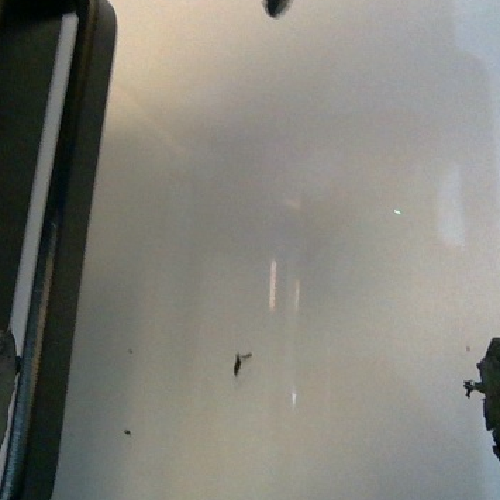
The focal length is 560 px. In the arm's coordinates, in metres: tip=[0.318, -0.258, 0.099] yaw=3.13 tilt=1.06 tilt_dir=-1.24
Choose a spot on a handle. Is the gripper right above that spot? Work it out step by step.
Handle: pixel (61, 242)
Where the gripper would land: (424, 444)
Error right in the image: about -0.060 m
Error up in the image: about 0.040 m
Image right, in the arm's axes = (cos(yaw), sin(yaw)) = (cos(3.13), sin(3.13)) = (-1.000, 0.012)
Image up, in the arm's axes = (-sin(yaw), cos(yaw)) = (-0.012, -1.000)
Move = error right * image right + error up * image up = -0.060 * (-1.000, 0.012) + 0.040 * (-0.012, -1.000) = (0.060, -0.041) m
Target = tip + move = (0.318, -0.258) + (0.060, -0.041) = (0.378, -0.299) m
Distance to move = sqrt(0.060^2 + (-0.041)^2) = 0.073 m
Lined up (within 0.02 m)? 0.073 >= 0.02, so no
